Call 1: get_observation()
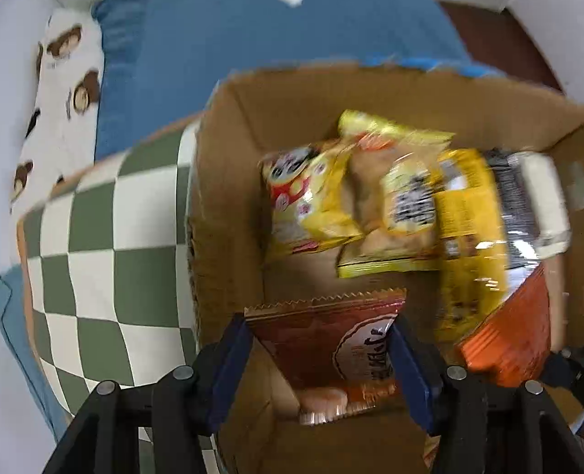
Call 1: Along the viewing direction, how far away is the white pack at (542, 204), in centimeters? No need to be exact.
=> 18
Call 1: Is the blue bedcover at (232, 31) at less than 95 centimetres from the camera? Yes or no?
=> Yes
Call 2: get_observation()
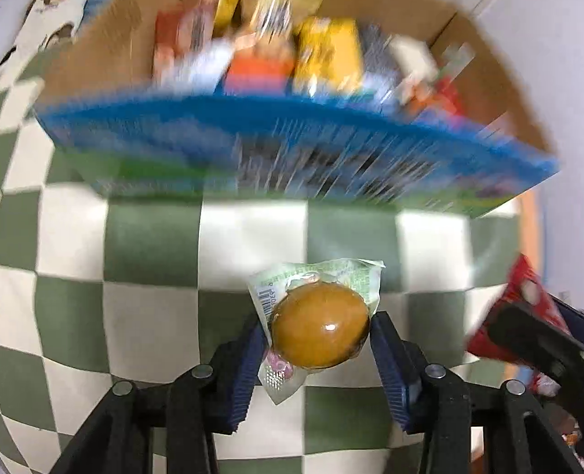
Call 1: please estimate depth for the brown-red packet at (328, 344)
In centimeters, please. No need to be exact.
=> 11
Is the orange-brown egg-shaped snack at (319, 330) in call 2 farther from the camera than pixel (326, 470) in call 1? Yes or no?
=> No
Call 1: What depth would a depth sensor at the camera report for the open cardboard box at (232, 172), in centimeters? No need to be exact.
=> 18
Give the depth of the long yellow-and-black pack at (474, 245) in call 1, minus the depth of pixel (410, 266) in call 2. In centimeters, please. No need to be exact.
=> -4
